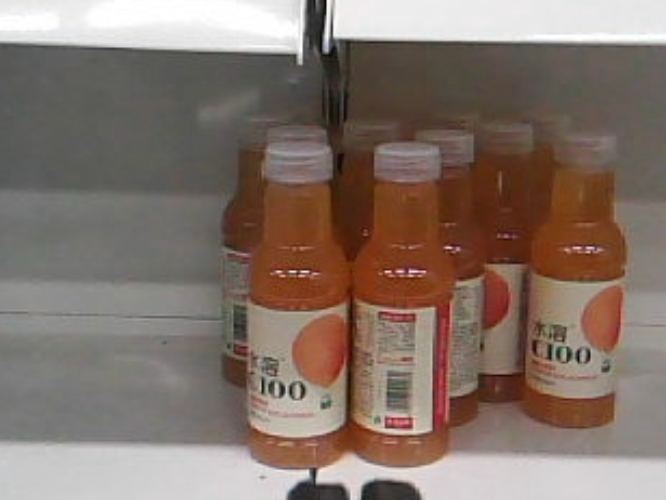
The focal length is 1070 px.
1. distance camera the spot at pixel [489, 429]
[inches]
28.0 inches.
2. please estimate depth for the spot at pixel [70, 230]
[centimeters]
86.6 centimeters.
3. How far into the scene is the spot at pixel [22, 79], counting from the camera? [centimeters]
83.6 centimeters.
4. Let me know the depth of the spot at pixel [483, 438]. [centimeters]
70.0 centimeters.
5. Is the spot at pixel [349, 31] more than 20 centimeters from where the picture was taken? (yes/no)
Yes.
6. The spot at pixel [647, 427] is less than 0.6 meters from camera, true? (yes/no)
No.
